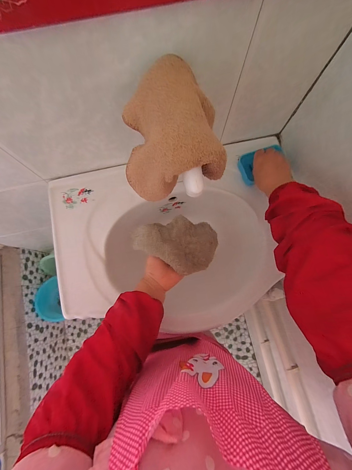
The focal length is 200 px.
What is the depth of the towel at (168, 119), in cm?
25.2
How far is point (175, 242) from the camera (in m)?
0.389
